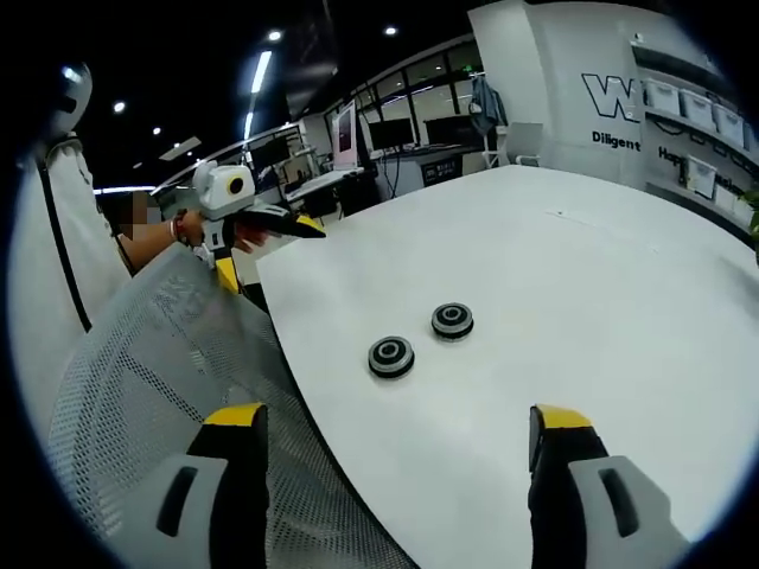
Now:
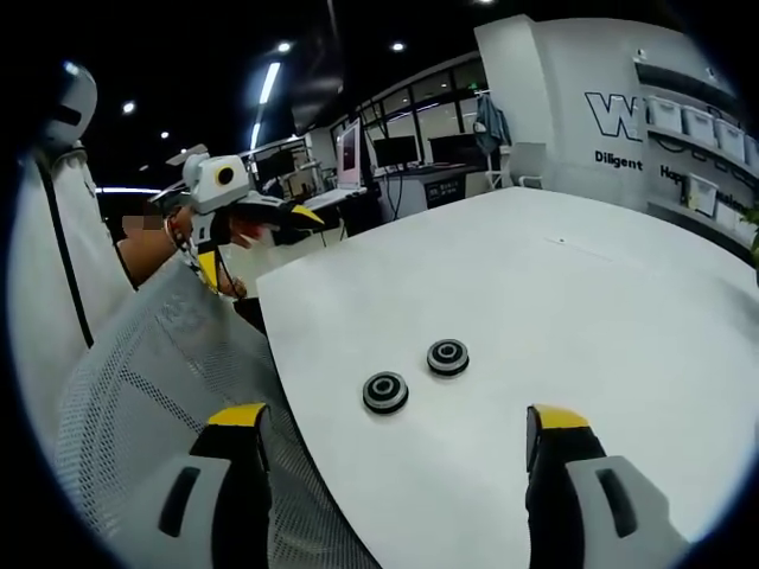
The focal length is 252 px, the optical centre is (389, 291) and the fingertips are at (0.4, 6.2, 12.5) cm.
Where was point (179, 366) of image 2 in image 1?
[180, 353]
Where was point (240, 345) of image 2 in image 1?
[243, 328]
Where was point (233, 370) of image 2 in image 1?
[236, 355]
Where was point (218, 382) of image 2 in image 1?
[222, 367]
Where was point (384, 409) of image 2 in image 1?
[390, 373]
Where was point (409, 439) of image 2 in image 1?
[416, 403]
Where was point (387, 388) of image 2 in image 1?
[392, 351]
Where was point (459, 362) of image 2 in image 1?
[464, 324]
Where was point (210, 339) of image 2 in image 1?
[212, 325]
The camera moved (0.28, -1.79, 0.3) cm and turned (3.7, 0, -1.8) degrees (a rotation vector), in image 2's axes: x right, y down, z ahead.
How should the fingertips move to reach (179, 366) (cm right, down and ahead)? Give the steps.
Match in image 1: (180, 353)
Lens distortion: too large to triangulate
Estimated depth: about 16.9 cm
Right of the camera: about -20.1 cm
Down from the camera: about 7.2 cm
From the fingertips = (right, down, depth) - fingertips = (-20.1, 7.2, 16.9) - (0.4, 6.2, 12.5) = (-20.5, 1.0, 4.4) cm
Between the fingers? no
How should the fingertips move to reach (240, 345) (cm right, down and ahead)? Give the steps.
Match in image 1: (243, 328)
Lens distortion: too large to triangulate
Estimated depth: about 29.4 cm
Right of the camera: about -20.5 cm
Down from the camera: about 7.4 cm
From the fingertips = (right, down, depth) - fingertips = (-20.5, 7.4, 29.4) - (0.4, 6.2, 12.5) = (-20.9, 1.2, 16.9) cm
Between the fingers? no
